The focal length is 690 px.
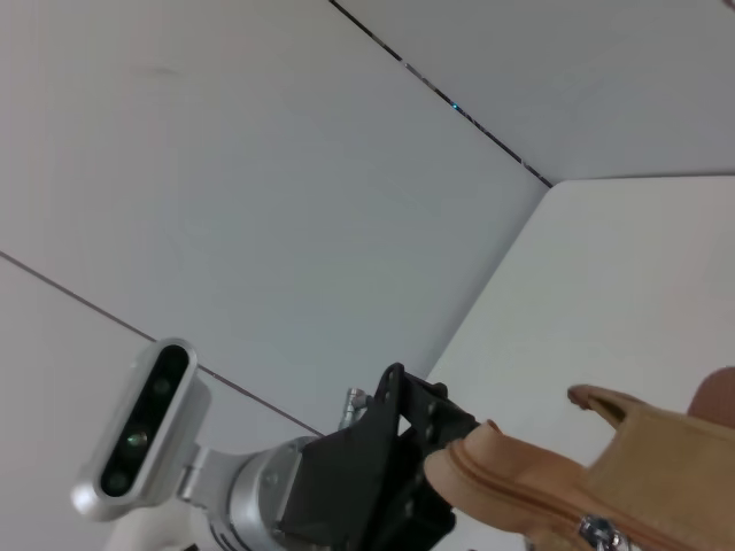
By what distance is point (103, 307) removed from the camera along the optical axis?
27.61 inches

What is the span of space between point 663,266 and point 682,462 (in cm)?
40.8

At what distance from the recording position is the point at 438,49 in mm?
688

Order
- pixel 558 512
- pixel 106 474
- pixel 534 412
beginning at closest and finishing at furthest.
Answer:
pixel 558 512, pixel 106 474, pixel 534 412

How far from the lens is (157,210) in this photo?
0.705m

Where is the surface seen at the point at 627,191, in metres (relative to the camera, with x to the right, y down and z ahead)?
(0.249, -0.085, 0.692)

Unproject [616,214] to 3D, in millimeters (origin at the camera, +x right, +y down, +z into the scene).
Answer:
(237, -62, 687)

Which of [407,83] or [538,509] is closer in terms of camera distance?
[538,509]

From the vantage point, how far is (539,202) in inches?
33.15

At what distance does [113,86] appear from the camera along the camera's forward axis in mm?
677

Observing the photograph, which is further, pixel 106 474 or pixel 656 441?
pixel 106 474

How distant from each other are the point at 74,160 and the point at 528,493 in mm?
594

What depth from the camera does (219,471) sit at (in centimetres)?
35.9

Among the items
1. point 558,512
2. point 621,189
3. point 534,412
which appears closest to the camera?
point 558,512

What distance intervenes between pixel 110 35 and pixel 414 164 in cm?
33.5

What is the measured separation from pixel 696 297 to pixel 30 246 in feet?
1.948

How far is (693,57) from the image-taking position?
0.477 metres

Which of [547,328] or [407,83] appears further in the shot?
[407,83]

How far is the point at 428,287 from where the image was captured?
0.813 meters

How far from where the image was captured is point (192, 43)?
69.4 centimetres

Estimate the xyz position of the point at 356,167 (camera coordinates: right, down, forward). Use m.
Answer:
(-0.021, -0.121, 0.765)

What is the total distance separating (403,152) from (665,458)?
600mm

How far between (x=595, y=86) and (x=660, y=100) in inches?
2.27
